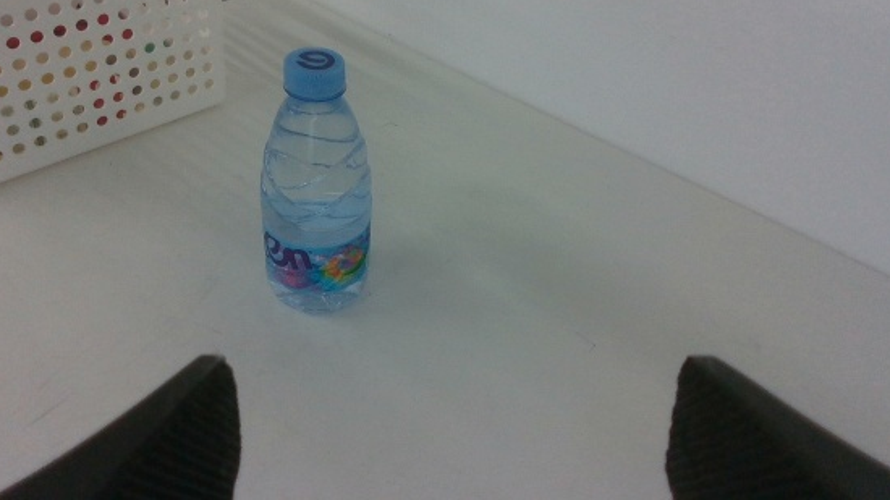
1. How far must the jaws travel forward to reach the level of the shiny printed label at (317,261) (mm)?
286 mm
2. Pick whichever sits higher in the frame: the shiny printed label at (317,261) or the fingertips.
the shiny printed label at (317,261)
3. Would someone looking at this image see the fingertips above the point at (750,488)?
yes
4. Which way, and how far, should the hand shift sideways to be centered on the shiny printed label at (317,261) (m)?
0.065 m left
